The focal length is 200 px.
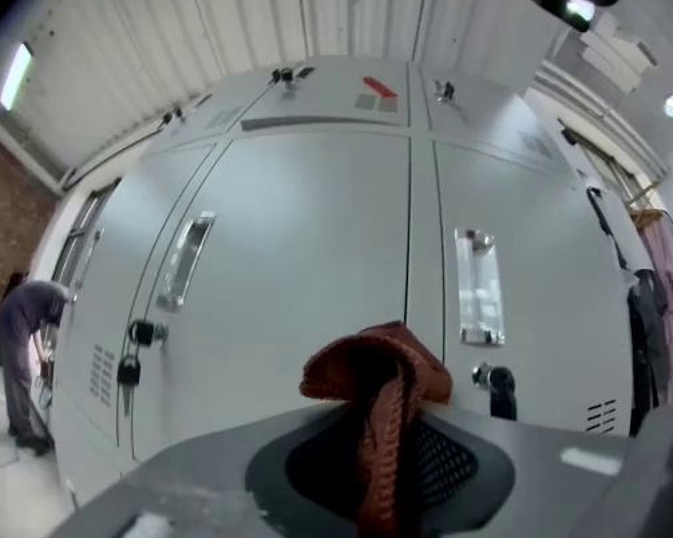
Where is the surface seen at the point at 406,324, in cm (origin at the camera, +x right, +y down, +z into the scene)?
(5.2, 4.2, 14.2)

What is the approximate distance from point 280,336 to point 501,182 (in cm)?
29.7

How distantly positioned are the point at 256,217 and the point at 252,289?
0.078 m

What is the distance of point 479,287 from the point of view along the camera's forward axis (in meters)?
0.146

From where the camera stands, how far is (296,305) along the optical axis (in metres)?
0.159

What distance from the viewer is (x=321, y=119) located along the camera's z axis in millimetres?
274

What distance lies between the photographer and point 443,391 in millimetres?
99

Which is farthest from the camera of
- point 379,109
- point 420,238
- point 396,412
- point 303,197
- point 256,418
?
point 379,109

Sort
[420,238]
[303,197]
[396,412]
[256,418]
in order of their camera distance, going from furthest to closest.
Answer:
[303,197], [420,238], [256,418], [396,412]

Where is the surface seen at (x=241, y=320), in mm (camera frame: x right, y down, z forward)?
(-80, 41, 160)

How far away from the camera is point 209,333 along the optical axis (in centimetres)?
15.8

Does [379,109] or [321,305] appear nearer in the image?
[321,305]

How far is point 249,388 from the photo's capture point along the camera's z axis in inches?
5.33

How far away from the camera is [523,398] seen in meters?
0.101

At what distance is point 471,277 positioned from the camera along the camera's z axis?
0.495 feet

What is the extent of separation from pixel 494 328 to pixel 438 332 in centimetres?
5.2

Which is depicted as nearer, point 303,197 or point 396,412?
point 396,412

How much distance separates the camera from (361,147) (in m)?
0.235

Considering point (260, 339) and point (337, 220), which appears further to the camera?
point (337, 220)

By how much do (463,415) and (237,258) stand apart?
8.07 inches

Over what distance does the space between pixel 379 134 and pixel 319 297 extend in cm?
23.2

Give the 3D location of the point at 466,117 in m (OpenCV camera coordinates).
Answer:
(0.209, -0.271, 0.267)

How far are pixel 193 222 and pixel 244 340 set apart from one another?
6.25 inches
